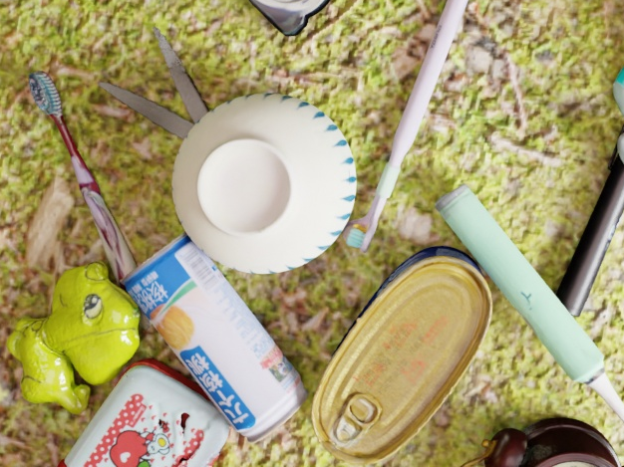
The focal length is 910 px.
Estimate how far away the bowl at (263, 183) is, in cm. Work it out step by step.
Edge pixels: (172, 183), (356, 183)
Actual size across the view ~ 11.4 cm
Size in the image = 356 - 172 = 184 px
Distance from the camera = focal length * actual size / size in the image = 910 * 11.4 / 184 = 56.4 cm
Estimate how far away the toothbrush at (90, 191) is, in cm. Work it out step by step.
Edge pixels: (34, 72), (129, 275)
Actual size across the view ~ 14.9 cm
Size in the image = sqrt((129 - 34)**2 + (275 - 72)**2) = 224 px
Distance from the camera = focal length * actual size / size in the image = 910 * 14.9 / 224 = 60.5 cm
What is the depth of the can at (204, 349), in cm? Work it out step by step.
Edge pixels: (154, 254), (286, 421)
Actual size across the view ~ 13.8 cm
Size in the image = sqrt((286 - 154)**2 + (421 - 254)**2) = 213 px
Distance from the camera = focal length * actual size / size in the image = 910 * 13.8 / 213 = 59.0 cm
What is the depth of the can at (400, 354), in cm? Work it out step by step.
Edge pixels: (471, 258), (333, 455)
Actual size across the view ~ 15.5 cm
Size in the image = sqrt((471 - 333)**2 + (455 - 258)**2) = 241 px
Distance from the camera = focal length * actual size / size in the image = 910 * 15.5 / 241 = 58.5 cm
